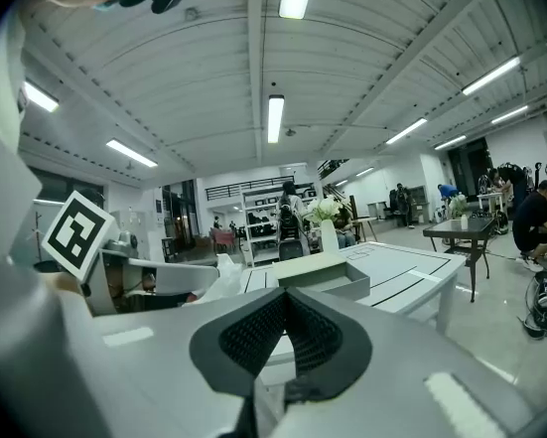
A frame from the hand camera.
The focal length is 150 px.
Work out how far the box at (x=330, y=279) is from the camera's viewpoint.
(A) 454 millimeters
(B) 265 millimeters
A
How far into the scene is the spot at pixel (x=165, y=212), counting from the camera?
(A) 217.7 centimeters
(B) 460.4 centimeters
B
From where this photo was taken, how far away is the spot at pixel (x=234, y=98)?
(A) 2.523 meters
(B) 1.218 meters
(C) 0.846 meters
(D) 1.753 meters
D
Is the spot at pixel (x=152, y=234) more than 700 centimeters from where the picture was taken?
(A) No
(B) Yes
A
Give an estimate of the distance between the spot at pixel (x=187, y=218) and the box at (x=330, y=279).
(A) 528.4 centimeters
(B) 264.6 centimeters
A
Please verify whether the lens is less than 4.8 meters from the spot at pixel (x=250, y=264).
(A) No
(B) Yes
B
